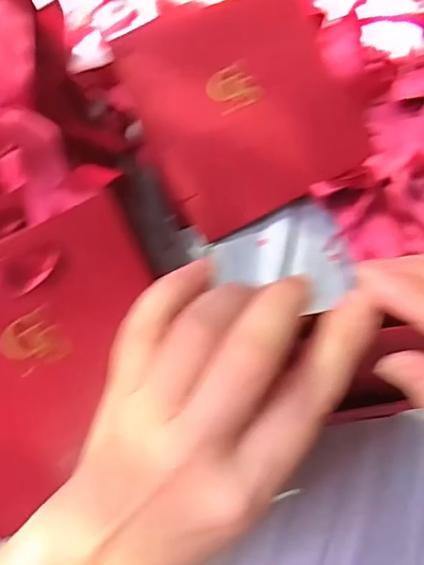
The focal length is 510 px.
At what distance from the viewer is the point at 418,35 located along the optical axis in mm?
389

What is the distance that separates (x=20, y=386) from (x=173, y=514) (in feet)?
0.437

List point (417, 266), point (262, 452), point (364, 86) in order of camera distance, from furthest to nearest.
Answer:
point (364, 86), point (417, 266), point (262, 452)

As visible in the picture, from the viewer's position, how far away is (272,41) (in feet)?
1.257

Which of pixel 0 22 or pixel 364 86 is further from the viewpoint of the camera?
pixel 364 86

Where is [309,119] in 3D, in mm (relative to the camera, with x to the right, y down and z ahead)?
(67, -112, 375)

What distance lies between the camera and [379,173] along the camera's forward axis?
36.8cm

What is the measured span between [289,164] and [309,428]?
0.252 metres

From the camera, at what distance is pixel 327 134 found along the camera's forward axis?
37.6 centimetres

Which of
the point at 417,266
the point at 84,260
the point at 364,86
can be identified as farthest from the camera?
the point at 364,86

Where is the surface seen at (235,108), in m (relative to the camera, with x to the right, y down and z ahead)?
(0.015, -0.120, 0.371)

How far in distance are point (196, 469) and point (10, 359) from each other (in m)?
0.143

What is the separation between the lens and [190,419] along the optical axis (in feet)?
0.503

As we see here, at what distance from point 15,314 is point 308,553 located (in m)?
0.200

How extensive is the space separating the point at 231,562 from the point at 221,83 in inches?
12.13

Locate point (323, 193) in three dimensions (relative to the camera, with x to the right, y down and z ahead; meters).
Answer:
(0.078, -0.061, 0.371)

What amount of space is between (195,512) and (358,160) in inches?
11.47

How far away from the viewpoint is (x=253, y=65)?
0.378m

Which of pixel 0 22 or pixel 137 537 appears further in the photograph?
pixel 0 22

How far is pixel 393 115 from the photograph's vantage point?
37.6 cm

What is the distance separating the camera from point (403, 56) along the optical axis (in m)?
0.392

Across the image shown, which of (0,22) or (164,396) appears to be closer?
(164,396)

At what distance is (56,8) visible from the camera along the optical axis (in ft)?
1.042
